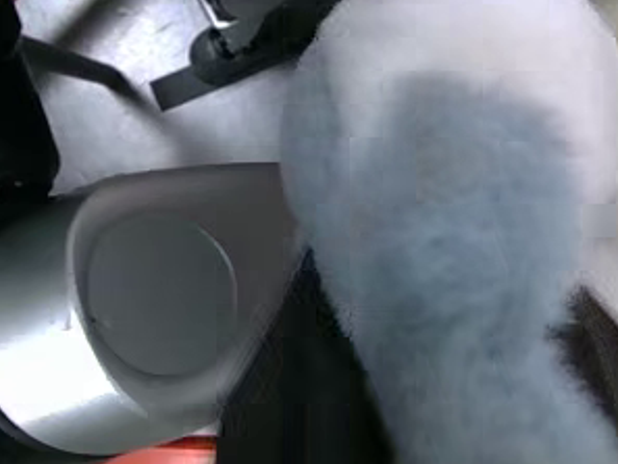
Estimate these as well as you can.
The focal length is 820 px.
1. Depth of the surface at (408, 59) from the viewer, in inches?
3.1 in
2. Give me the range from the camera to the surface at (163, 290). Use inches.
11.0 in
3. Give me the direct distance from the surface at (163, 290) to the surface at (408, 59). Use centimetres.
21.3 cm
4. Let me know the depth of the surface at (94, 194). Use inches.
10.7 in
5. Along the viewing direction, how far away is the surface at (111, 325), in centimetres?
26.3 cm
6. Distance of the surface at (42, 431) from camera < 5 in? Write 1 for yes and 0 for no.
0
